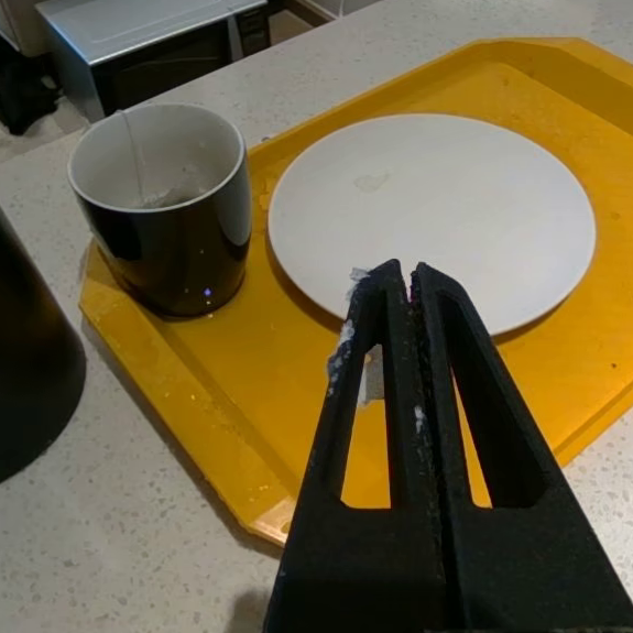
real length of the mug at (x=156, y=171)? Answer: About 120 mm
